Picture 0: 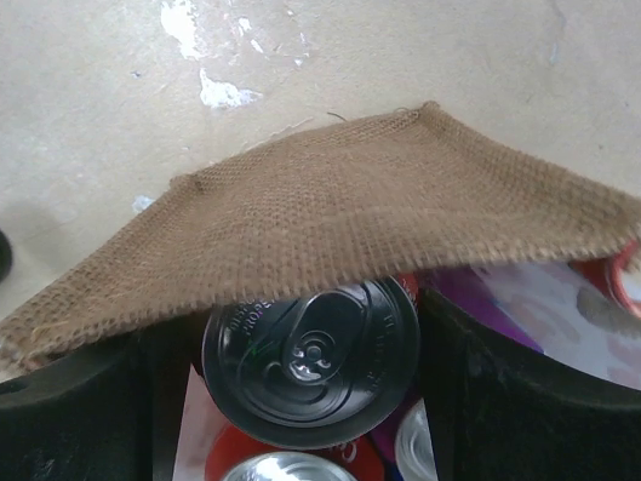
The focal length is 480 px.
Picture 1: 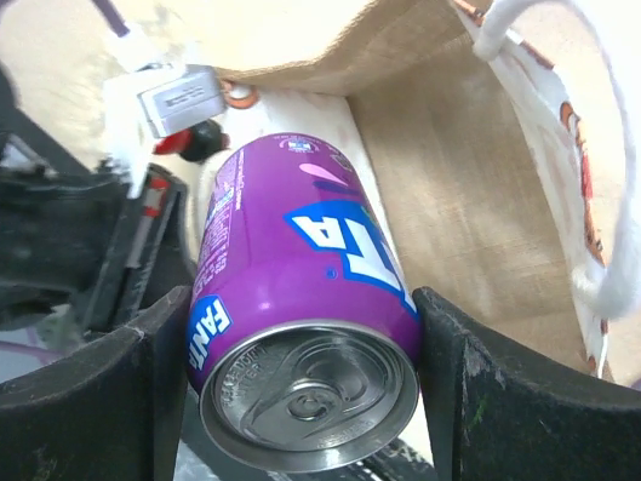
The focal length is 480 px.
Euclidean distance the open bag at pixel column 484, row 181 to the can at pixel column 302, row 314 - 28.4 centimetres
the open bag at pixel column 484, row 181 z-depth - 35.4 centimetres
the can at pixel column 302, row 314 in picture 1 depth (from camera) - 10.7 centimetres
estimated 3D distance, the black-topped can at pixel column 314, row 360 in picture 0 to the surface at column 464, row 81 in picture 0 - 17.2 centimetres
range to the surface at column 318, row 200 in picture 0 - 13.6 centimetres
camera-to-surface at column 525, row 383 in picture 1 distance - 7.5 centimetres
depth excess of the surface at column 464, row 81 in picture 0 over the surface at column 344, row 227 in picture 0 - 11.3 centimetres
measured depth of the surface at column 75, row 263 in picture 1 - 23.1 centimetres
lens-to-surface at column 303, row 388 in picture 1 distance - 11.7 centimetres
